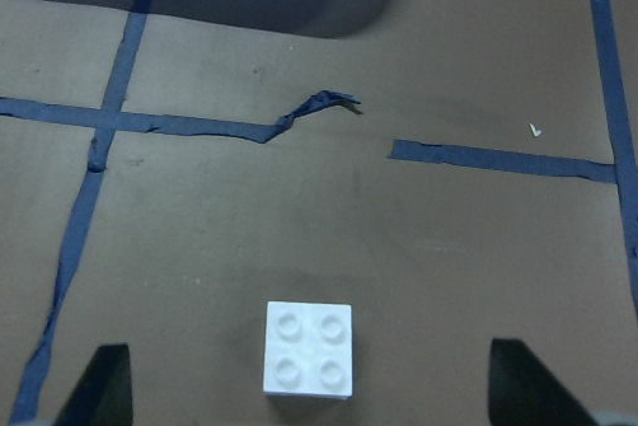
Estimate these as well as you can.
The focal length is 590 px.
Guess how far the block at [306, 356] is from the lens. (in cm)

21.3 centimeters

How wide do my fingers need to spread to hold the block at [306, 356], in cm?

3.1 centimeters

